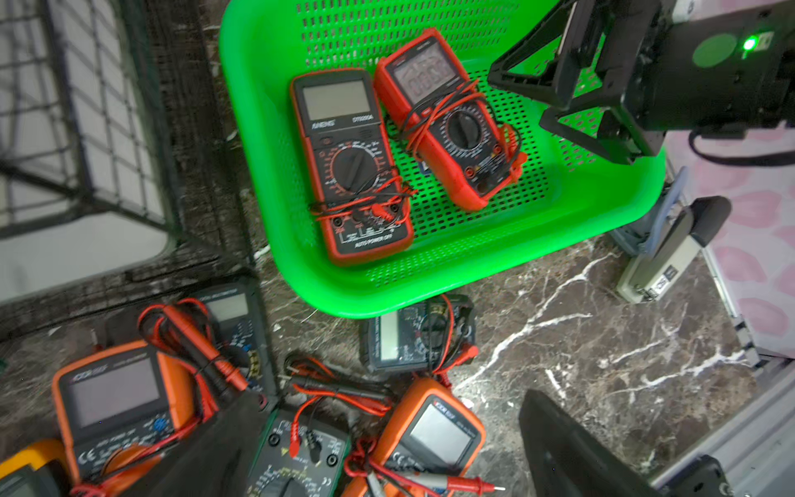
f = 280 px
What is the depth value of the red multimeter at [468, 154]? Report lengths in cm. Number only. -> 27.8
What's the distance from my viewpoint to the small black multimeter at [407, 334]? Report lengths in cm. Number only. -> 26.3
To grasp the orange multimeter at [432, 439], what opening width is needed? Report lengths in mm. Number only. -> 86
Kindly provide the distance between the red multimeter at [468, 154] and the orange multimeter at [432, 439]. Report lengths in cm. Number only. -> 25.7
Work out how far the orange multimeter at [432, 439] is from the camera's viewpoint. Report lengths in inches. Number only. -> 10.1
